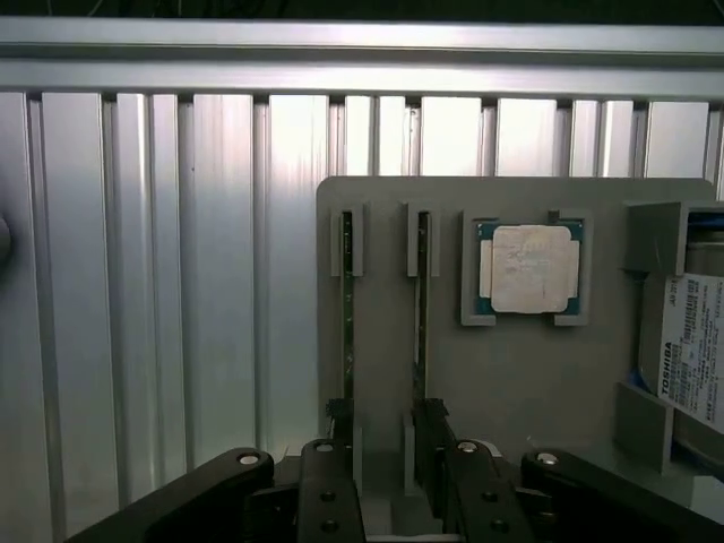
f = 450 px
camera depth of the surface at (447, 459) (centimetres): 10.1
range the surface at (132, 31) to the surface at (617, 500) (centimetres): 27.4
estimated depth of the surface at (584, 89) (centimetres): 22.9
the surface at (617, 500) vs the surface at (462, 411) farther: surface at (462, 411)
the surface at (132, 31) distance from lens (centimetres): 22.4
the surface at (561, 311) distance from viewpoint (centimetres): 21.9
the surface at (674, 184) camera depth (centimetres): 22.7
